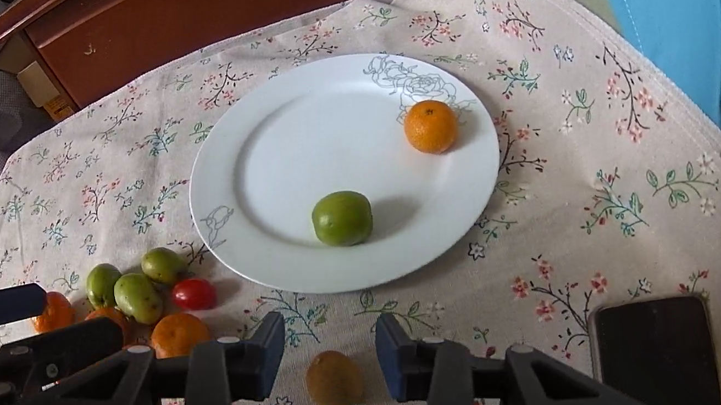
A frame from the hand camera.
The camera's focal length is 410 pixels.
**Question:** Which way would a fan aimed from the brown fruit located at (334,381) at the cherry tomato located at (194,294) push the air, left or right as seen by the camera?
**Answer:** left

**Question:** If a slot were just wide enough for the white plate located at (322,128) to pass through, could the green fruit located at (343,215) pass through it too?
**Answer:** yes

